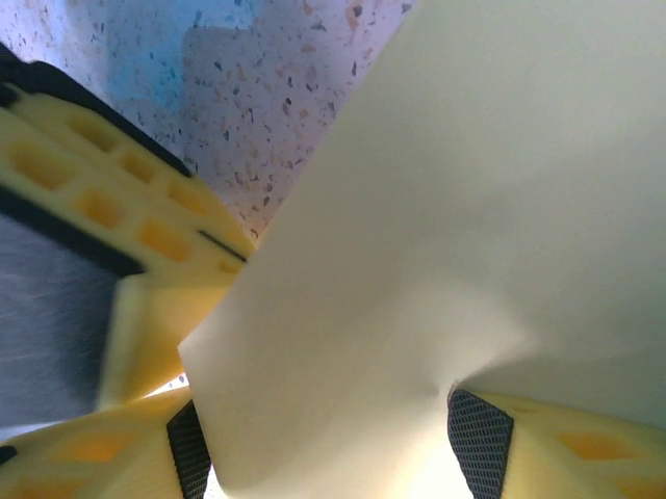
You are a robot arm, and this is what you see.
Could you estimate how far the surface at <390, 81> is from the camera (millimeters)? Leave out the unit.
76
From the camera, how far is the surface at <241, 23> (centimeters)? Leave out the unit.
9.4
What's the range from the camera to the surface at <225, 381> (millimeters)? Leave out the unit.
85
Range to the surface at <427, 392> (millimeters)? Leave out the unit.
85
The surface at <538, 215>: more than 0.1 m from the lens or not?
no
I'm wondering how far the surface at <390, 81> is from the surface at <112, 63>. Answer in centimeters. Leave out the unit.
10.1
